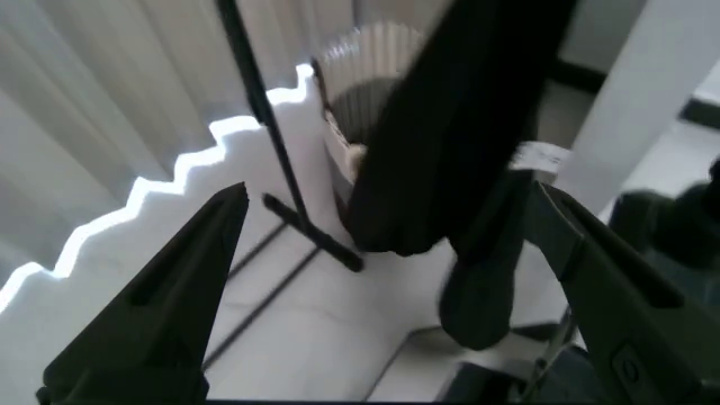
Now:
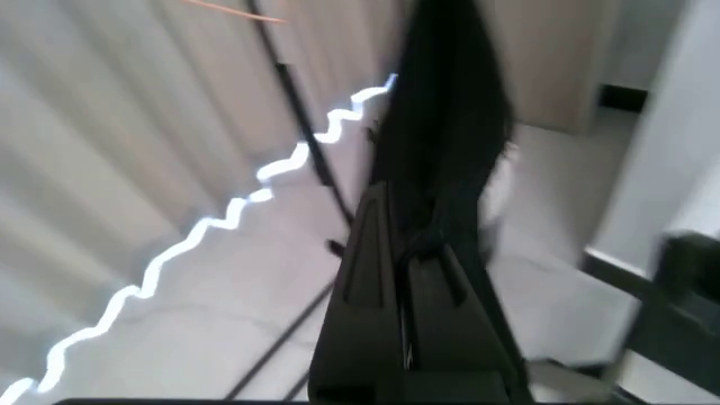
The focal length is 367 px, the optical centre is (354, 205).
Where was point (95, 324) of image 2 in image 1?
out of view
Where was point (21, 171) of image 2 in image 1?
out of view
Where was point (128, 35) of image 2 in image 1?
out of view
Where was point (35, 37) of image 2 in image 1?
out of view
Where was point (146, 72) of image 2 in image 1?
out of view
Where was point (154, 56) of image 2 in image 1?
out of view
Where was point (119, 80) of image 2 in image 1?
out of view
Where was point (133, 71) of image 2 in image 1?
out of view
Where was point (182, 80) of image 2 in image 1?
out of view
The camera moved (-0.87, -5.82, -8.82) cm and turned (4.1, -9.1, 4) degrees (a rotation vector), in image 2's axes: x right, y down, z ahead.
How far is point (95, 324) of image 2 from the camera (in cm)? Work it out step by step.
In image 1: out of view, so can't triangulate
Estimated depth ≈ 130.9 cm
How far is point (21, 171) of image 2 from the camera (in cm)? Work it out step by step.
In image 1: out of view, so can't triangulate
Estimated depth ≈ 98.8 cm
